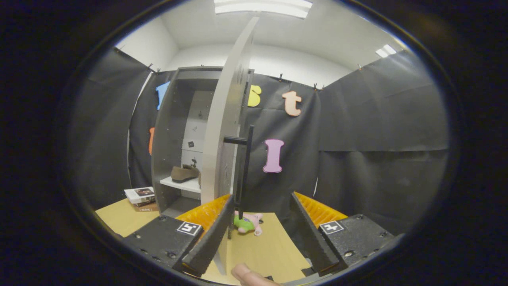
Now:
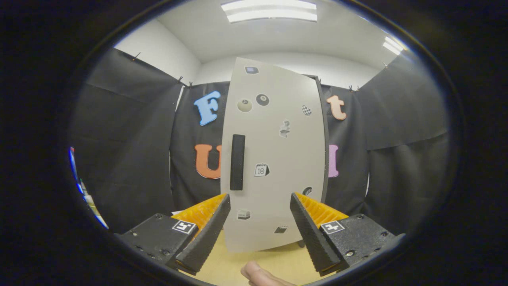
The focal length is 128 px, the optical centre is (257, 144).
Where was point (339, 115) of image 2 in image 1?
[293, 112]
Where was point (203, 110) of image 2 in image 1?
[161, 95]
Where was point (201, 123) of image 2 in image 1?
[158, 107]
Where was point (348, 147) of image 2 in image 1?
[297, 144]
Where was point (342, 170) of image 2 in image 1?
[287, 166]
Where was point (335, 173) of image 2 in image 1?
[278, 169]
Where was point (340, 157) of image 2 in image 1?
[285, 153]
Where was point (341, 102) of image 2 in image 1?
[298, 99]
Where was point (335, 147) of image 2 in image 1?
[281, 142]
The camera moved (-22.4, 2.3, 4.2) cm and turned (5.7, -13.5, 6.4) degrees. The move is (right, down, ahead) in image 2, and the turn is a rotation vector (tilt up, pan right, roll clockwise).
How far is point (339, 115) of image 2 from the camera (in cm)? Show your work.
In image 1: (293, 112)
Lens distortion: too large to triangulate
Depth ≈ 97.0 cm
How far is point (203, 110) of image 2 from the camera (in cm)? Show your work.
In image 1: (161, 95)
Lens distortion: too large to triangulate
Depth ≈ 104.1 cm
